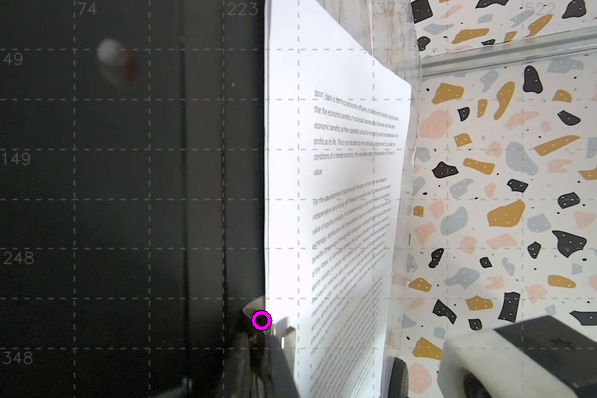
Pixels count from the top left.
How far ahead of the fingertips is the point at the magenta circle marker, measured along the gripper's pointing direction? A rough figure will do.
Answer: 1 cm
